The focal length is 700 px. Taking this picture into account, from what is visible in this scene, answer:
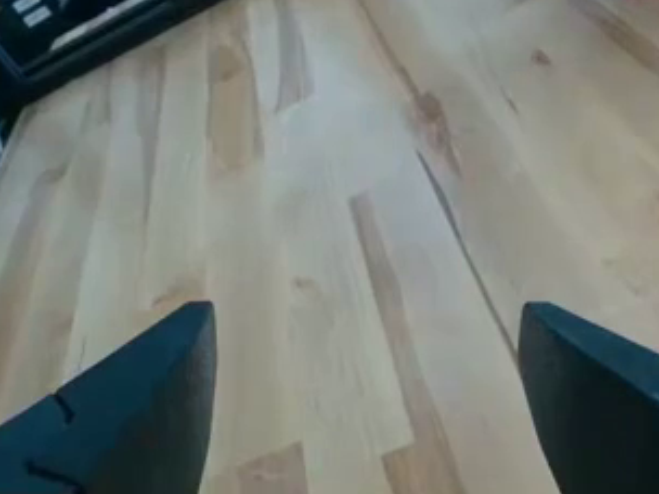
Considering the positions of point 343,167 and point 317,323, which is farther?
point 343,167

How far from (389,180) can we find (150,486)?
308mm

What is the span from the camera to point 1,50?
72.0 cm

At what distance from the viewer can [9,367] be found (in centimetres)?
40.7

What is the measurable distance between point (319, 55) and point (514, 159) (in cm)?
22.6

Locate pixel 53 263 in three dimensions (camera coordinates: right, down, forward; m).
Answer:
(-0.186, 0.011, 0.473)

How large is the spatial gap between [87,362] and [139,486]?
327mm

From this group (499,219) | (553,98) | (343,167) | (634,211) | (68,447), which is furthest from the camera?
(343,167)

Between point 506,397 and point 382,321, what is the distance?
68 millimetres

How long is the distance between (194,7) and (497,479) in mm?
617

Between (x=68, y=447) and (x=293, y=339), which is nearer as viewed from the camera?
(x=68, y=447)

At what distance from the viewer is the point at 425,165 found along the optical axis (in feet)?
1.204

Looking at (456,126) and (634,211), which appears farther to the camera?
(456,126)

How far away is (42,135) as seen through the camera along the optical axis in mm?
668

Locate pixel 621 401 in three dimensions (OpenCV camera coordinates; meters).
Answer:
(0.033, 0.017, 0.080)

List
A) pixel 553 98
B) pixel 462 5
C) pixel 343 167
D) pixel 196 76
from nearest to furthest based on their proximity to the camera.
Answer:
pixel 553 98
pixel 343 167
pixel 462 5
pixel 196 76

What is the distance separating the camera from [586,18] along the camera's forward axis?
1.303ft

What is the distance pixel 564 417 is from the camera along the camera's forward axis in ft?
0.306

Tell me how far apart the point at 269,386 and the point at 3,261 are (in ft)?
0.979

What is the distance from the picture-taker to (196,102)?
0.557 meters

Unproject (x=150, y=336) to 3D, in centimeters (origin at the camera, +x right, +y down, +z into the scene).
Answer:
(-2.3, 1.1, 9.1)

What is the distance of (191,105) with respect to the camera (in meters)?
0.558

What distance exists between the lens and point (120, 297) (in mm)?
406
